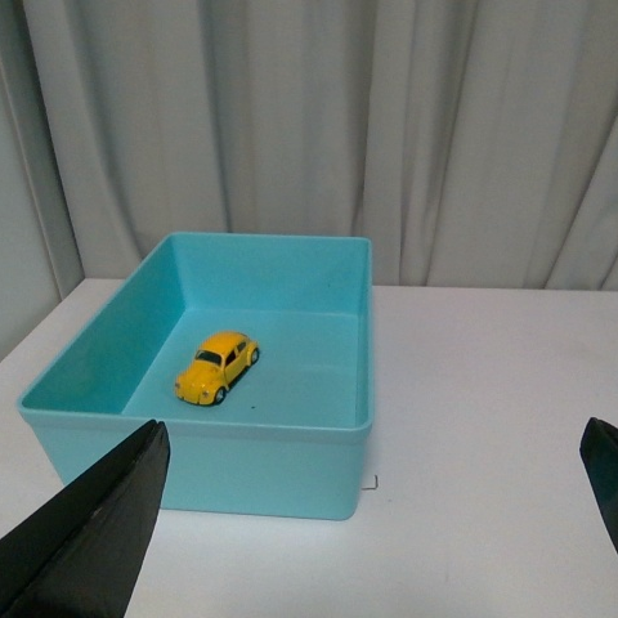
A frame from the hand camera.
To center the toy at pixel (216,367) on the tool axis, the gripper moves 10 centimetres left and 21 centimetres down.
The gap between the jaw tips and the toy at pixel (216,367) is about 39 centimetres.
